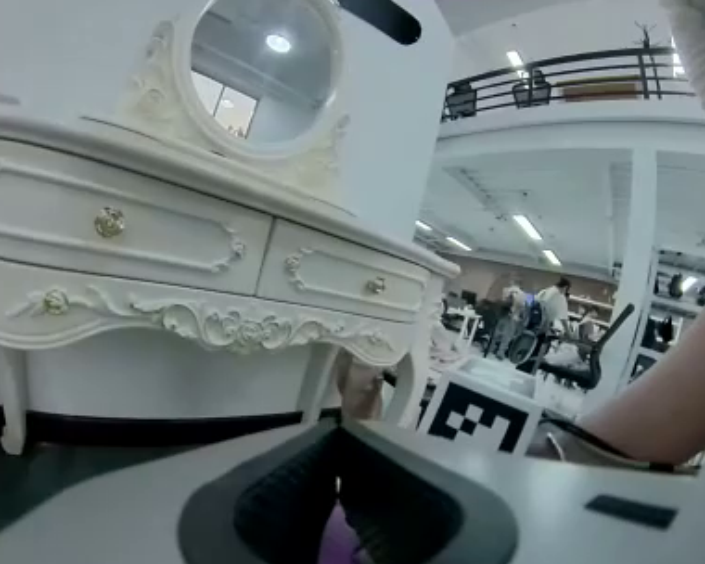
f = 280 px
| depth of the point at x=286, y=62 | 28 inches. |
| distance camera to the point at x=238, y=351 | 15 inches. |
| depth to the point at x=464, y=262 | 239 inches. |
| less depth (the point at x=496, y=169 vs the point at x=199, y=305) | The point at x=199, y=305. |
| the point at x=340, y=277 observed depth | 18 inches. |
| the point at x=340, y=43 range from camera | 30 inches. |
